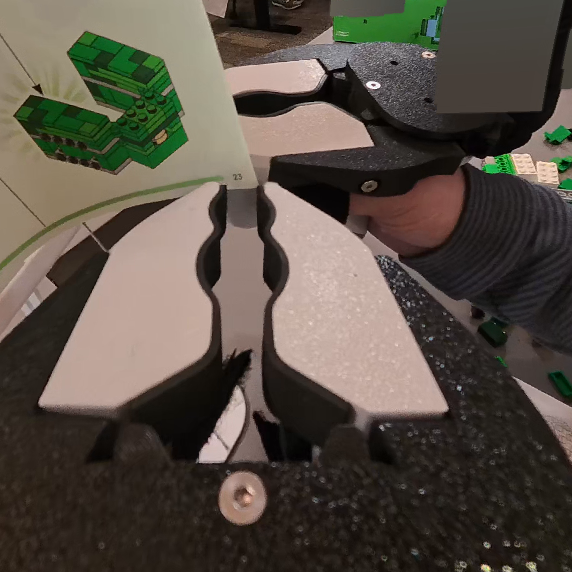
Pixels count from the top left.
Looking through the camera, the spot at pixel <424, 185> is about 18.4 cm away.
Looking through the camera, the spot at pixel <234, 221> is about 17.9 cm away.
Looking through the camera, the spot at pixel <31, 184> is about 13.9 cm away.
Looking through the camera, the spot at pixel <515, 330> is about 31.9 cm away.
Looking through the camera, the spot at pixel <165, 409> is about 7.0 cm away.
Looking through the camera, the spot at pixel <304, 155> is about 14.3 cm away.
